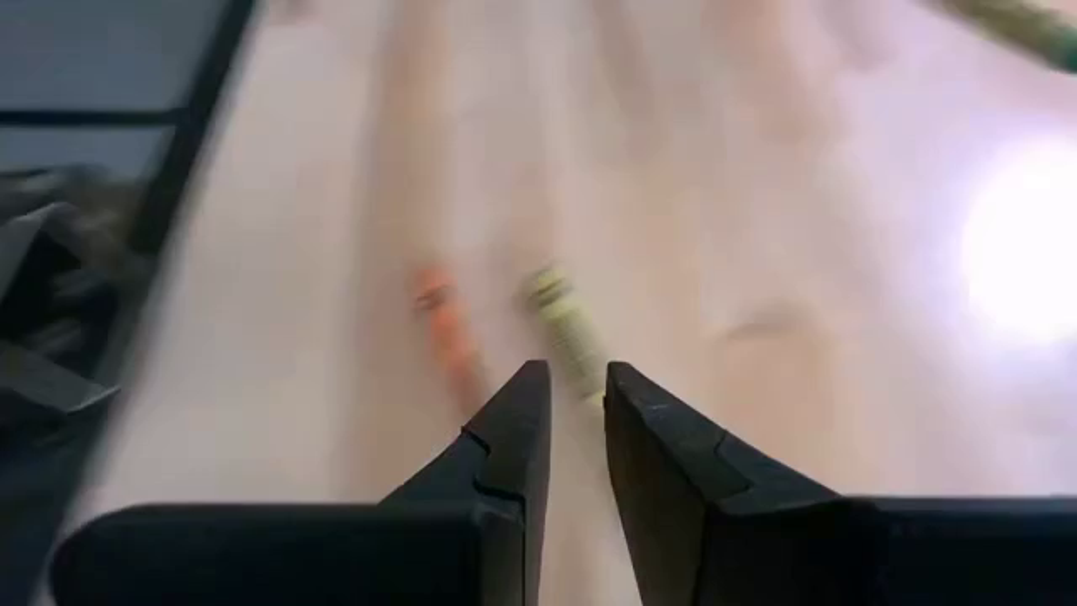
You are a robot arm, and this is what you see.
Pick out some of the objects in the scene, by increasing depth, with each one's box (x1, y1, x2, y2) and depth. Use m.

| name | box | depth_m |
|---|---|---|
| orange crayon | [416, 264, 486, 416] | 0.178 |
| yellow crayon | [525, 268, 606, 406] | 0.188 |
| black metal frame | [0, 0, 256, 258] | 0.232 |

